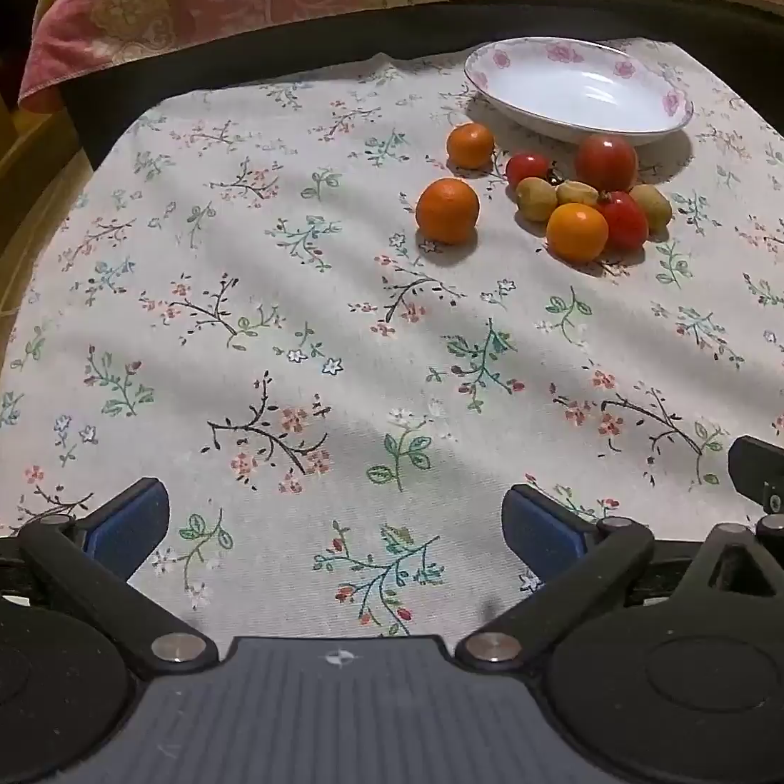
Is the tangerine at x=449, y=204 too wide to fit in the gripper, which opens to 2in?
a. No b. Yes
a
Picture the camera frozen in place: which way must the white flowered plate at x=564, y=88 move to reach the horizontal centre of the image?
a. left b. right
a
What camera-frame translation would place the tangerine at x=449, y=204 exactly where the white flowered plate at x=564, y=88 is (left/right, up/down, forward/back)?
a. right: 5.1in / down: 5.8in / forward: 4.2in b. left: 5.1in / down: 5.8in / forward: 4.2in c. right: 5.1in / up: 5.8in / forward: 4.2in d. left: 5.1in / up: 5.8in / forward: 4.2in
c
